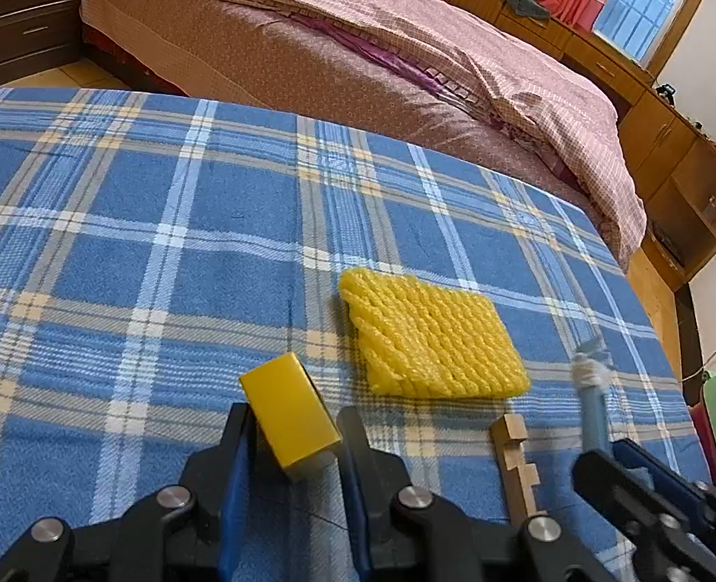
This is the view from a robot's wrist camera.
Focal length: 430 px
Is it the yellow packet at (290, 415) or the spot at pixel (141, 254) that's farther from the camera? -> spot at pixel (141, 254)
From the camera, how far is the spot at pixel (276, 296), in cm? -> 16.9
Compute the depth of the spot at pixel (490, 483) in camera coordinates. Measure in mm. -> 150
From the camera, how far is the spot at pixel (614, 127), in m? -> 1.270
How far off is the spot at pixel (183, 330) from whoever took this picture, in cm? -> 14.3
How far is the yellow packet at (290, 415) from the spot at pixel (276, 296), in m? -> 0.074
